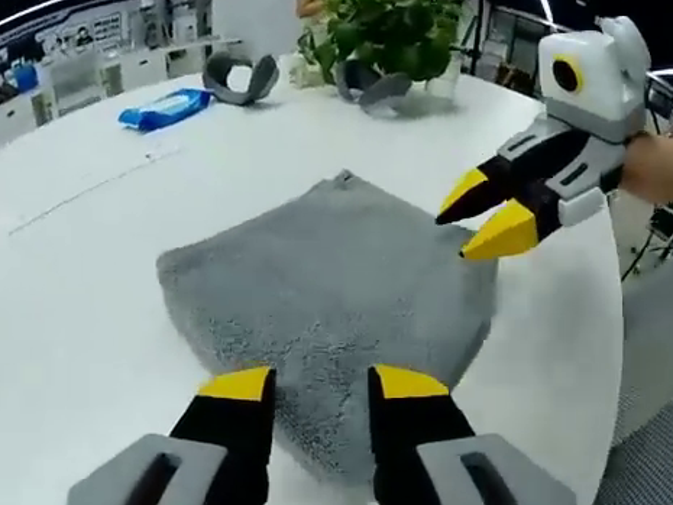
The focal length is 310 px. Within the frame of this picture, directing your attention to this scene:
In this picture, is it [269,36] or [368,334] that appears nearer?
[368,334]

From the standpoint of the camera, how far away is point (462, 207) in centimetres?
20.0

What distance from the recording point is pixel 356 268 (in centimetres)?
18.9

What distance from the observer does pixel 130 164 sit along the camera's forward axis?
34.1cm

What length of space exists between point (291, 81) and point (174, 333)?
0.67m

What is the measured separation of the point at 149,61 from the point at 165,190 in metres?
2.51

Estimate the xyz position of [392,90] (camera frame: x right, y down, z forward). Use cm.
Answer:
(10.6, -30.1, 50.9)

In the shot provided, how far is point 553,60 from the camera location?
13.1cm

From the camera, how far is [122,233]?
24.0cm

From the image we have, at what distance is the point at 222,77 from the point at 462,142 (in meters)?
0.51

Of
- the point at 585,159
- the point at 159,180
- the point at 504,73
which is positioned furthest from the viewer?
the point at 504,73

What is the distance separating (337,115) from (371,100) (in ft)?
0.24

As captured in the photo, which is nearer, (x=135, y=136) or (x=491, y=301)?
(x=491, y=301)

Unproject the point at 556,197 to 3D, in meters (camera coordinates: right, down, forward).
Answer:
(0.129, -0.029, 0.143)

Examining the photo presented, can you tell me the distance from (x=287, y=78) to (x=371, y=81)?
0.880ft

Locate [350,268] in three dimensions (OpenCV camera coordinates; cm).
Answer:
(0.9, 1.0, 18.9)

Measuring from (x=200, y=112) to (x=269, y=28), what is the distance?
2.87 metres

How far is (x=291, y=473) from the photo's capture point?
0.12 m

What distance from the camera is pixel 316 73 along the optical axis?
2.031 ft

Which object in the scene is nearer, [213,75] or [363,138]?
[363,138]

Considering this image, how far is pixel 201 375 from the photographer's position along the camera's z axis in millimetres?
160

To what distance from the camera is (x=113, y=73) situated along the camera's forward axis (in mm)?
1646

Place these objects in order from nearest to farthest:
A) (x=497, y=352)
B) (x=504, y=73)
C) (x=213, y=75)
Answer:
(x=497, y=352) < (x=213, y=75) < (x=504, y=73)
